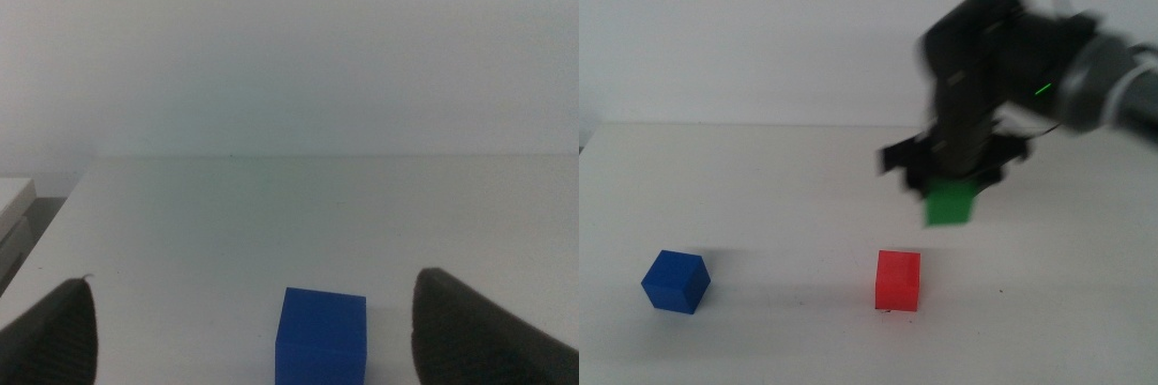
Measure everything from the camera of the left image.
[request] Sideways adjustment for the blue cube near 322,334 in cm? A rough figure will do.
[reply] 4cm to the right.
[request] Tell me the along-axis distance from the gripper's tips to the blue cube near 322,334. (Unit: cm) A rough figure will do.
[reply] 14cm.
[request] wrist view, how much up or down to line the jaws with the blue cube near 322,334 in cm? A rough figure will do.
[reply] 12cm down.
